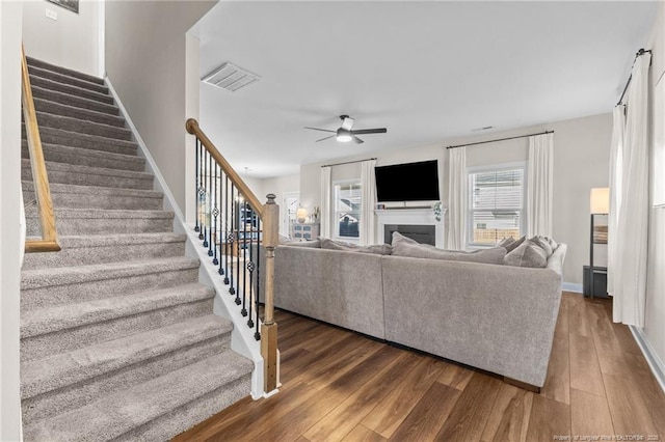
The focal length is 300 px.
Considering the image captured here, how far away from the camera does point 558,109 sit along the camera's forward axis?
417 cm

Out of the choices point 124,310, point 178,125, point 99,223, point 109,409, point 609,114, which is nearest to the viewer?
point 109,409

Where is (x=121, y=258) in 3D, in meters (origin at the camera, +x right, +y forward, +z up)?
(-1.51, 2.12, -0.27)

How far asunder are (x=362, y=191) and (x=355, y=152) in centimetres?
92

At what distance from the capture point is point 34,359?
143cm

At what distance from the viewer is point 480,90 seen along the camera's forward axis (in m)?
3.61

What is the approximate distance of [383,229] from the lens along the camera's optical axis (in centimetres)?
666

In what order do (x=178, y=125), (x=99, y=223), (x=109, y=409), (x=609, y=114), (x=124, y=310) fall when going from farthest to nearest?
(x=609, y=114) > (x=178, y=125) > (x=99, y=223) > (x=124, y=310) > (x=109, y=409)

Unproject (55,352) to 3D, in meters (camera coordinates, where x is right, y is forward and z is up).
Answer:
(-1.39, 1.49, -0.66)

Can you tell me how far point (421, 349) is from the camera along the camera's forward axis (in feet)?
7.73

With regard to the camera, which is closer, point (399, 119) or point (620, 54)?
point (620, 54)

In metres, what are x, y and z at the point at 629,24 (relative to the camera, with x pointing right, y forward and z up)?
(2.37, 2.38, 1.57)

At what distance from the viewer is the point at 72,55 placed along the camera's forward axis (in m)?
4.77

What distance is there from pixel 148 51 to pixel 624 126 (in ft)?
17.2

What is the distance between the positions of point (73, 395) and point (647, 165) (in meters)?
4.12

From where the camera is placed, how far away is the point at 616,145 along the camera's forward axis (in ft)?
11.1

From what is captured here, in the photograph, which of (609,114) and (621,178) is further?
(609,114)

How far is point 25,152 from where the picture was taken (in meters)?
2.41

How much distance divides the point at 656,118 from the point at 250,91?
12.8 ft

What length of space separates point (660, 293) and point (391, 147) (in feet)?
16.3

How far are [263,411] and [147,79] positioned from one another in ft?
11.0

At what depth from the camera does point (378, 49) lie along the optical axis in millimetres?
2793
